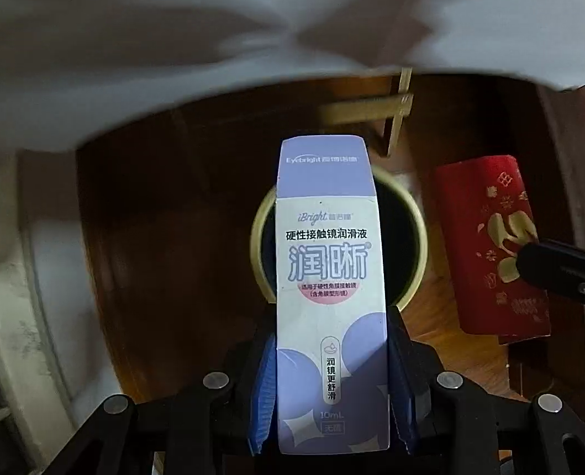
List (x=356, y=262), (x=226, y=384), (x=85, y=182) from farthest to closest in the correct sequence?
(x=85, y=182) → (x=356, y=262) → (x=226, y=384)

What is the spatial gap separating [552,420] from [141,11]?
0.609 feet

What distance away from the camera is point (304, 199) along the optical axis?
0.106 m

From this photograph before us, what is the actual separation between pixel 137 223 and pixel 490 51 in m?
0.708

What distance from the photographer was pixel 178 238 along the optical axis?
69.4 cm

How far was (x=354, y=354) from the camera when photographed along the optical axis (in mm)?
93

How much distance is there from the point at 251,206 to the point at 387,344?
0.617 metres

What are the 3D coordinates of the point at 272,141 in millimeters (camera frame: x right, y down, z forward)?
(-43, -200, 691)

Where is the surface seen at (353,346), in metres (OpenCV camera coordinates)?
(0.017, 0.031, 0.094)

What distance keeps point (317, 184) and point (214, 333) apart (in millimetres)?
650

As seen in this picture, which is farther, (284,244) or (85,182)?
(85,182)

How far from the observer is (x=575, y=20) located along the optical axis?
0.114m

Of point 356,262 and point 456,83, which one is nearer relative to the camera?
point 356,262

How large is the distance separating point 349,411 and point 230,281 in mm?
624

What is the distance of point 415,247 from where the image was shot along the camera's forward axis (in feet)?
1.387

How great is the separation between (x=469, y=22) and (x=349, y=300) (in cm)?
15.4

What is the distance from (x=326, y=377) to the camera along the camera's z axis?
0.092 meters

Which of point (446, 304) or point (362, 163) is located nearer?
point (362, 163)

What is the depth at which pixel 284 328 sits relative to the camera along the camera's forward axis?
0.316 ft

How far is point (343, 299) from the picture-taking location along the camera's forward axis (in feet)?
0.320

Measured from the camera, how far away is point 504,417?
0.058m

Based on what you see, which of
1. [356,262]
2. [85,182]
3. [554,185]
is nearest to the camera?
[356,262]

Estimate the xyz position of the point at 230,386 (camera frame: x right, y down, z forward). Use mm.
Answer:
(-15, 35, 74)
